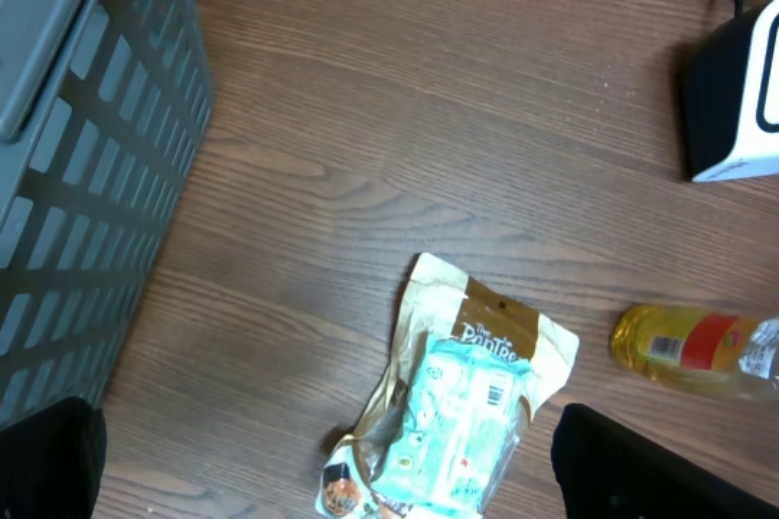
Say how the jaws should travel, in their own frame, to arrive at the grey slatted basket @ (2, 188). 0.095 metres to the left, 0.030 metres up and 0.065 metres forward
